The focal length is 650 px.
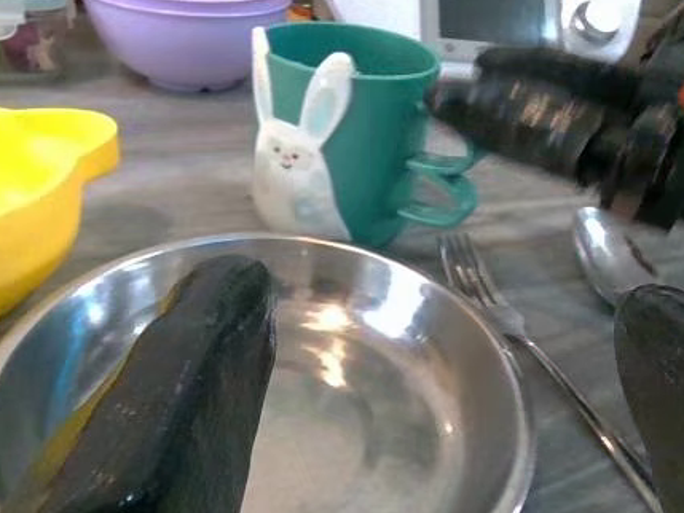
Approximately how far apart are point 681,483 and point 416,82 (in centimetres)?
19.5

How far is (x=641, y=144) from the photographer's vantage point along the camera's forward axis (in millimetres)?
193

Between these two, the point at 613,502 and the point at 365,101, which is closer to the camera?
the point at 613,502

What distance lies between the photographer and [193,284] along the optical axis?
8.8 cm

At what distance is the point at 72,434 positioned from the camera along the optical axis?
0.209 ft

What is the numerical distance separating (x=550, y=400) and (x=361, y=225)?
0.106 m

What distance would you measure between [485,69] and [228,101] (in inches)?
10.36

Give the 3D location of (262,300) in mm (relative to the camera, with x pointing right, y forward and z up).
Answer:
(-11, 94, -6)

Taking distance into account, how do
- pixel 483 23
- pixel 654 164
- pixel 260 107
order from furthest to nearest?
pixel 483 23 > pixel 260 107 > pixel 654 164

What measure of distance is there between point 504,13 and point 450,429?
394 mm

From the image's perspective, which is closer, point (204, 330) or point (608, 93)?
point (204, 330)

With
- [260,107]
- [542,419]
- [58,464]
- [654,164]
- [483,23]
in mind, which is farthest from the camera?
[483,23]

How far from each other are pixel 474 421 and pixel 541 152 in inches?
3.64

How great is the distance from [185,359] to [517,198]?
33.3 centimetres

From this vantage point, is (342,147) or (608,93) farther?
(342,147)

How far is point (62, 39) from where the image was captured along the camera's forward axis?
0.449 m

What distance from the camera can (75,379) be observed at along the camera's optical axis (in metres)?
0.209

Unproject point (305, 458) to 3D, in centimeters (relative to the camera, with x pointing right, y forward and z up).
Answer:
(-1.1, 20.9, -6.5)

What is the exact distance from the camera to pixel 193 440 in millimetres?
65

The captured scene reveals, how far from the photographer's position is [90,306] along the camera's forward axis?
22.2 cm

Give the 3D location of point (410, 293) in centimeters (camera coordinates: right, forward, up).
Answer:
(2.6, 24.4, -1.4)

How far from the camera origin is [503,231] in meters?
0.343

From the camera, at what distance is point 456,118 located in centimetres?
23.2
